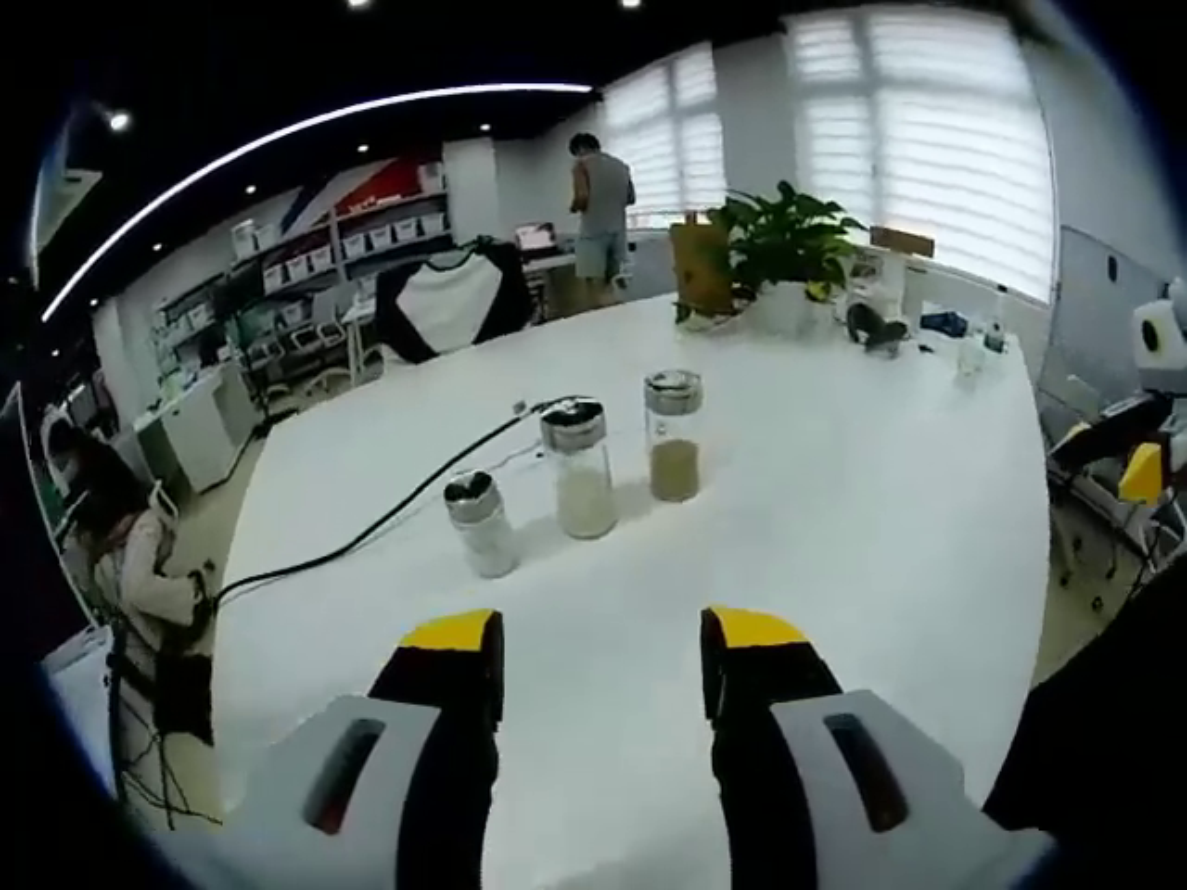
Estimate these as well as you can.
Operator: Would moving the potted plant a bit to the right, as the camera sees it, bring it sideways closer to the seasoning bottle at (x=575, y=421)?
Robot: no
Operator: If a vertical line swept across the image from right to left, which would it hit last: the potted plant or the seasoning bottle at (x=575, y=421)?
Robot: the seasoning bottle
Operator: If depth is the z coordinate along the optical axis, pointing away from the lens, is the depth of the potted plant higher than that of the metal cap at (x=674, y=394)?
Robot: yes
